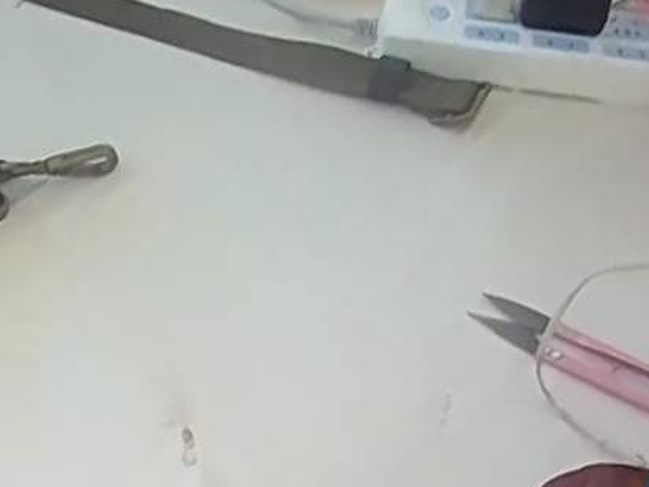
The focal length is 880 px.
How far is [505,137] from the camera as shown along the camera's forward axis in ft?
1.689

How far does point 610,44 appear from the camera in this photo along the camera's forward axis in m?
0.546

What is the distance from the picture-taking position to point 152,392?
0.366 metres

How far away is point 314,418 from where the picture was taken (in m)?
0.367

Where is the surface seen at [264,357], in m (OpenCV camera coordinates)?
(-0.028, 0.053, 0.402)

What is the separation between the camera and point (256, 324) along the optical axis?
1.375 ft

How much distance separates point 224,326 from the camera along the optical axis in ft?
1.363

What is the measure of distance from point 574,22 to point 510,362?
26.2cm

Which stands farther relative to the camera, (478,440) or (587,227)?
(587,227)

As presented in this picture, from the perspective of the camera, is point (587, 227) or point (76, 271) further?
point (587, 227)

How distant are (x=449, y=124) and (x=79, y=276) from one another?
231 millimetres

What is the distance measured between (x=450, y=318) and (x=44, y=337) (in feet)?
0.613

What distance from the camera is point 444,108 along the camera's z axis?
1.710 feet

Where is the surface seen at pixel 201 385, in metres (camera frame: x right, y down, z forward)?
(-0.053, 0.062, 0.376)

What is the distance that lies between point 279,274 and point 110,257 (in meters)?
0.085

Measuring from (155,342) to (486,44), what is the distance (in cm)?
27.4

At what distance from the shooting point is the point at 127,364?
0.380m

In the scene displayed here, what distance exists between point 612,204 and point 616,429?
155 millimetres

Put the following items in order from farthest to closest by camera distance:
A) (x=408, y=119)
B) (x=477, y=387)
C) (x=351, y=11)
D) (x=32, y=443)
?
(x=351, y=11)
(x=408, y=119)
(x=477, y=387)
(x=32, y=443)

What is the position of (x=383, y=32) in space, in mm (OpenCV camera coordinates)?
(37, -135, 565)

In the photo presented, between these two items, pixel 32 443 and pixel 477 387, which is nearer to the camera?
pixel 32 443

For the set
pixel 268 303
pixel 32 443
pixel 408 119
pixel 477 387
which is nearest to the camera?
pixel 32 443

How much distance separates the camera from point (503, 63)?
53.7 centimetres
